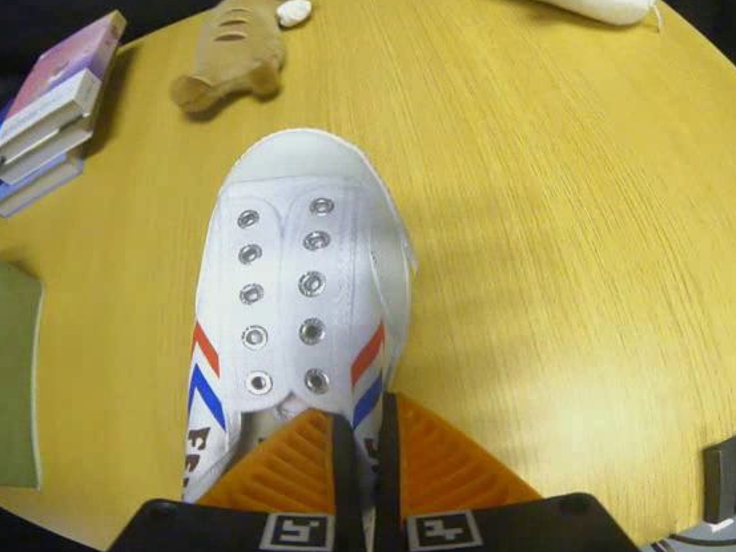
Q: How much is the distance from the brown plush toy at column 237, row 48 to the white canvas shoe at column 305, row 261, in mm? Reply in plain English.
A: Around 339mm.
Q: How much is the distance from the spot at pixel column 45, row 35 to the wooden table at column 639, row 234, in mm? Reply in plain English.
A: Around 932mm.
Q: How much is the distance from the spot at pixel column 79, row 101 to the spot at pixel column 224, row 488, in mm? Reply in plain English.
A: Around 458mm.
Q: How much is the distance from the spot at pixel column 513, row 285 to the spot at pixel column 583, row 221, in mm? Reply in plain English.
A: Around 72mm.
